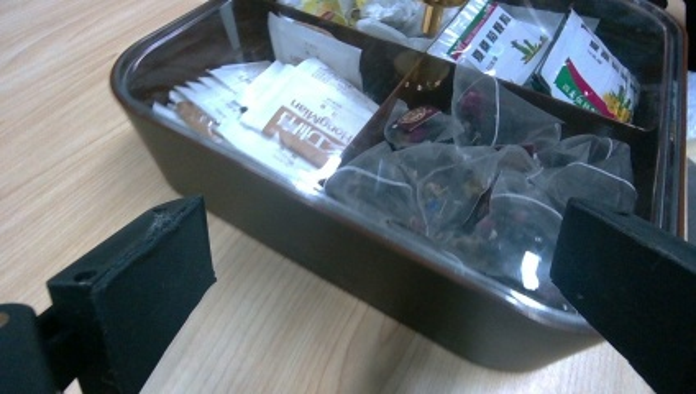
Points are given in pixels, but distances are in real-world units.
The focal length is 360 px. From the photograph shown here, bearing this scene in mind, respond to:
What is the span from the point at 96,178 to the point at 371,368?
190mm

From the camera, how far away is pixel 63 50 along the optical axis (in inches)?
11.19

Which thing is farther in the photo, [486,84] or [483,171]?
[486,84]

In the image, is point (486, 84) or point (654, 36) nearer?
point (486, 84)

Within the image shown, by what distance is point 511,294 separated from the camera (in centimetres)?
10.9

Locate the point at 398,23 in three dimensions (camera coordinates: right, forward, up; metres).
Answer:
(0.033, 0.236, 0.115)

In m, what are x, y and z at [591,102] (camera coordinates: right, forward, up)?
(0.132, 0.192, 0.051)

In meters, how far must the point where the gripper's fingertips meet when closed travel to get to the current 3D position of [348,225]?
0.015

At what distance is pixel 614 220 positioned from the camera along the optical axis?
0.239 ft

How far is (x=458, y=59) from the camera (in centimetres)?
20.6

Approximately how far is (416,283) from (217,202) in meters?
0.108

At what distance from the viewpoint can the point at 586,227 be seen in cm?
7.7

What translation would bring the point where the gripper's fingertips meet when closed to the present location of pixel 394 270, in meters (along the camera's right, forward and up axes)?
(0.007, 0.017, -0.019)

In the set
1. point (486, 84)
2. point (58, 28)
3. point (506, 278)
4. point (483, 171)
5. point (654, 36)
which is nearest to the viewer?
point (506, 278)

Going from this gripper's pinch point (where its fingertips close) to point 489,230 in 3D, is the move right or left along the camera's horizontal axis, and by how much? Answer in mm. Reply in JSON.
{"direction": "right", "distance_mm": 48}

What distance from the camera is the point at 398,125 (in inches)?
7.24

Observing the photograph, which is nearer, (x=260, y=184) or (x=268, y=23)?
(x=260, y=184)

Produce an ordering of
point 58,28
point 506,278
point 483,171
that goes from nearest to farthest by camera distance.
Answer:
point 506,278 → point 483,171 → point 58,28

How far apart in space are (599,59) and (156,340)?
0.831 ft

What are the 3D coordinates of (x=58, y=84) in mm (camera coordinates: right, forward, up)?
(-213, 260, 83)

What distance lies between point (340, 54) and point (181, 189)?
0.119 metres

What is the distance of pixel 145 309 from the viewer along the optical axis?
0.065m

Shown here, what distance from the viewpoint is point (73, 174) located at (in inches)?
8.30

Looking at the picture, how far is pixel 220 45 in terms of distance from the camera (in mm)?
228

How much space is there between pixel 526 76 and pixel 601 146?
55 millimetres

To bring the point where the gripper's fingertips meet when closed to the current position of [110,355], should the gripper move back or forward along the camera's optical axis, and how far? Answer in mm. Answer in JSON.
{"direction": "back", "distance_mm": 56}

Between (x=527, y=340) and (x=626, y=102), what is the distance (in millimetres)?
164
